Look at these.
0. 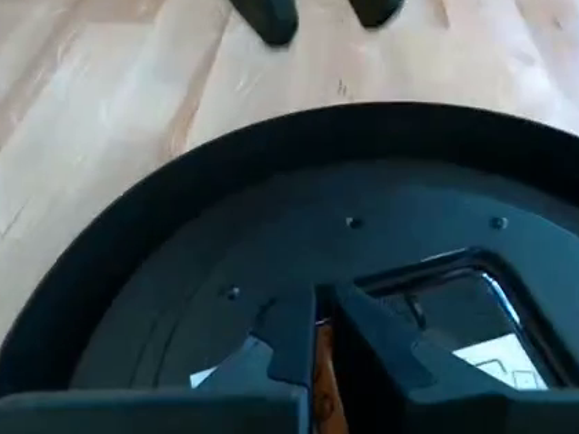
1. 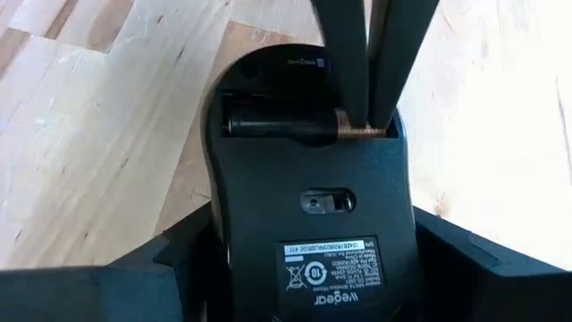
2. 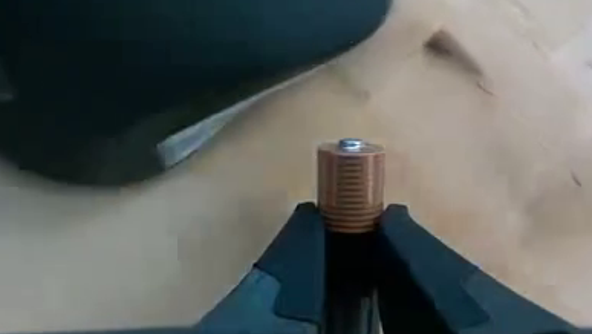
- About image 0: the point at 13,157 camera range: 19.6 cm
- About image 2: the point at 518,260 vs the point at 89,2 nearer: the point at 89,2
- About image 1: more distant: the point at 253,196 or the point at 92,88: the point at 92,88
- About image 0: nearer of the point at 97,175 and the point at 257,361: the point at 257,361
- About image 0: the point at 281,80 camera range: 22.5 cm
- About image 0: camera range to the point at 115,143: 20.0 cm
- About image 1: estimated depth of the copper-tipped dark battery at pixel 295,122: 7.8 cm
